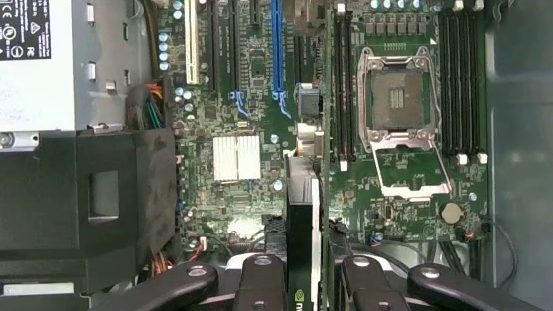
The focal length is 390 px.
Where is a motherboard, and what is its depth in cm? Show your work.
Position in the image: (404, 135)
Edges: (167, 93), (483, 82)
Apparent size = √((483 − 167)² + (93 − 82)²) = 316 px
Actual size ≈ 31.0 cm
Distance = focal length × actual size ÷ apparent size = 390 × 31.0 ÷ 316 = 38.3 cm
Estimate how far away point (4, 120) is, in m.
0.231
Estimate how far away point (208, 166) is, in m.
0.380
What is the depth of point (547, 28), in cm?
30.0
